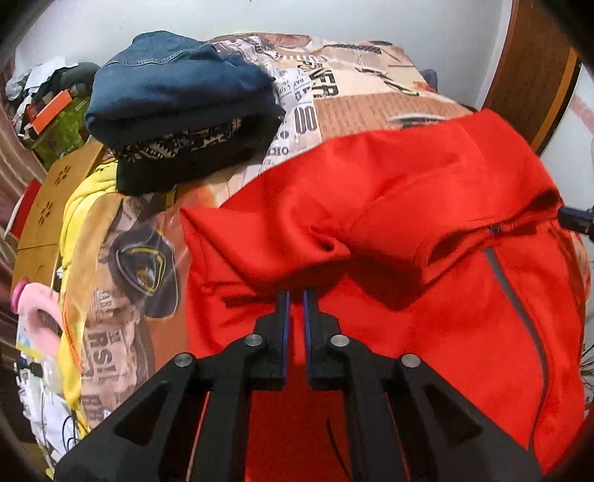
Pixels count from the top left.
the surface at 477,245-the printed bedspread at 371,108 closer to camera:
The surface at 477,245.
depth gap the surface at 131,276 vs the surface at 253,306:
2.0 inches.
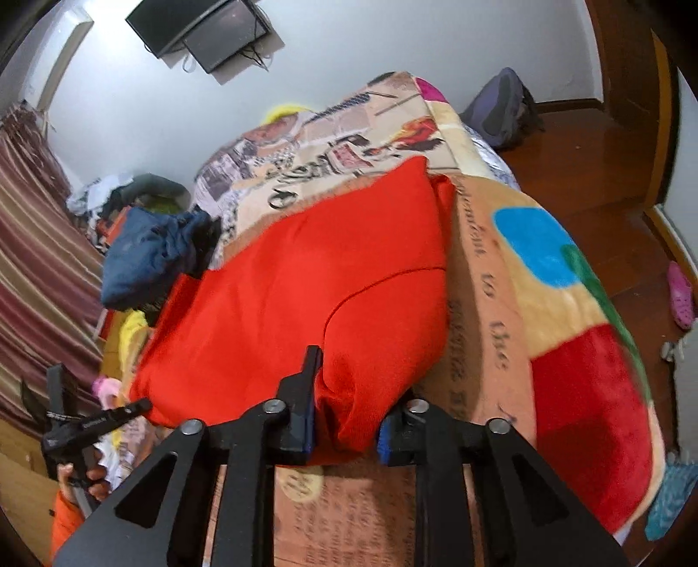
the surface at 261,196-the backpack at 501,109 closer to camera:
The surface at 261,196.
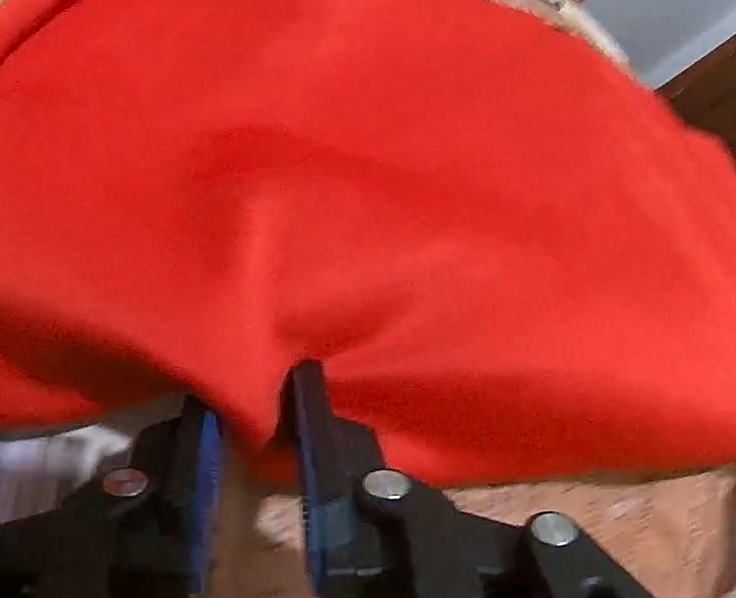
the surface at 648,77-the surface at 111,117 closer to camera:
The surface at 111,117.
